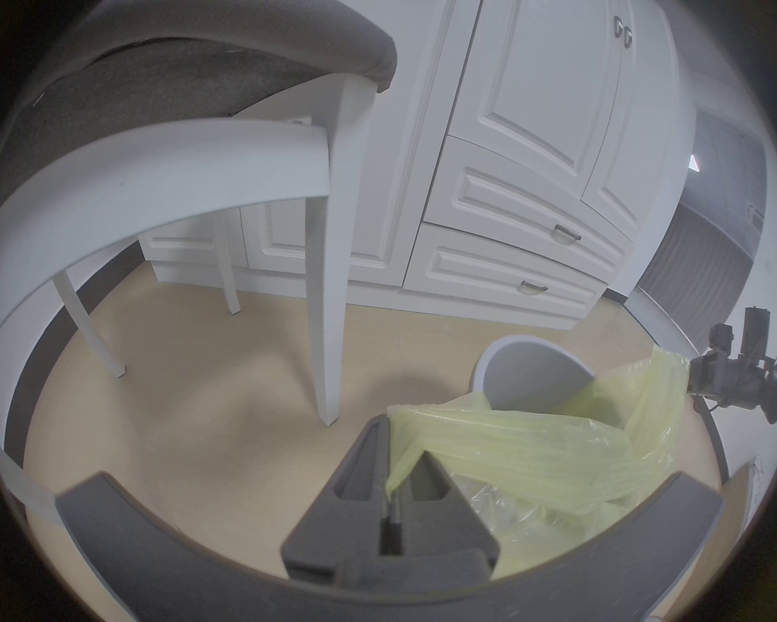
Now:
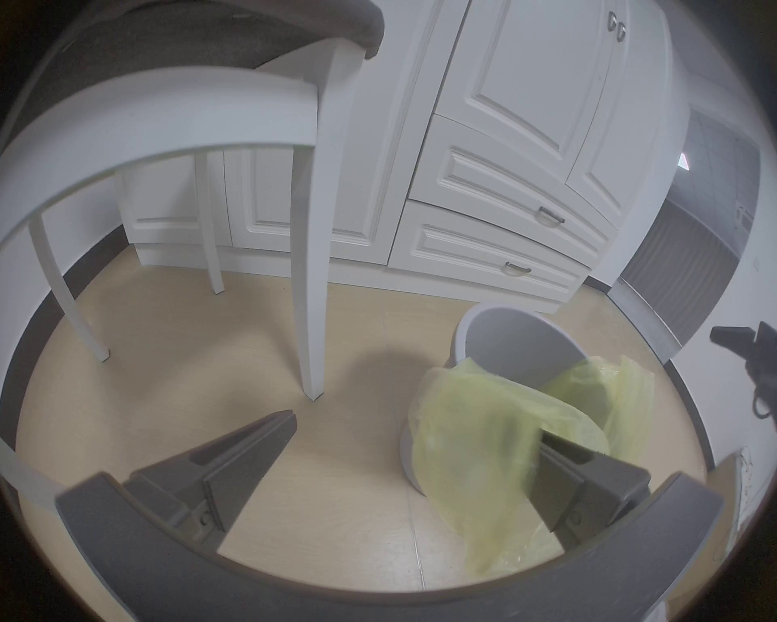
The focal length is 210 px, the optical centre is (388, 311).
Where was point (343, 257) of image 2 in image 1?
[359, 280]
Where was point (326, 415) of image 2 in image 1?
[341, 441]
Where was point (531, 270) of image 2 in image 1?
[547, 288]
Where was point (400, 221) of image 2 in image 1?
[415, 243]
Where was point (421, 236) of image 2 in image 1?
[436, 258]
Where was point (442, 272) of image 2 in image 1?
[457, 293]
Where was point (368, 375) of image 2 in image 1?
[383, 400]
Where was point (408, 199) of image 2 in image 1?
[423, 222]
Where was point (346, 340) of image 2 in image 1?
[361, 364]
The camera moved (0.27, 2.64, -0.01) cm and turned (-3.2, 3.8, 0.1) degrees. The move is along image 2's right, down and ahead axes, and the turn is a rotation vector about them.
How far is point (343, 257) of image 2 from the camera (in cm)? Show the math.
In image 1: (359, 280)
Lens distortion: small
Without the rotation = (359, 280) rotated by (3.2, -3.8, -0.1) degrees = (344, 268)
Shift in y = 268 − 257 = 11 px
Pixels from centre = 268 − 311 = -43 px
Depth = (focal length × move down − pixels from centre × move ahead) ÷ shift = (210 × 2.64 − (-43) × (-0.01)) ÷ 11 = (554.4 − 0.43) ÷ 11 = 553.97 ÷ 11 = 50.4 cm
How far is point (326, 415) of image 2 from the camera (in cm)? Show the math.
In image 1: (341, 441)
Lens distortion: too large to triangulate
Estimated depth ≈ 31.5 cm
